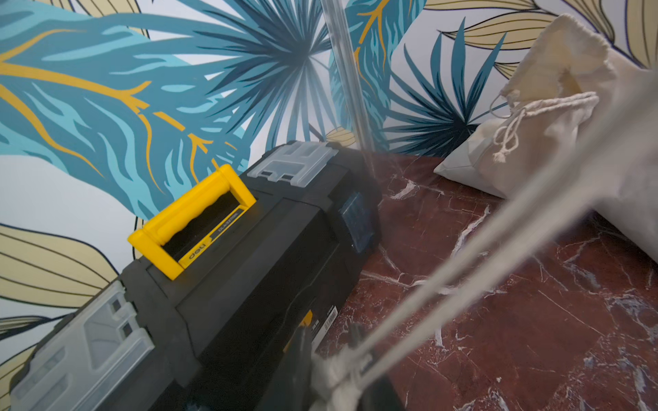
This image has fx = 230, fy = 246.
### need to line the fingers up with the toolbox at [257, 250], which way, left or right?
Left

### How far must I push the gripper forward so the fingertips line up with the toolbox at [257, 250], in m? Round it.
Roughly 0.13 m

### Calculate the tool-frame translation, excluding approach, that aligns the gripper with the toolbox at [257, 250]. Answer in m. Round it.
0.07 m to the left; 0.06 m down

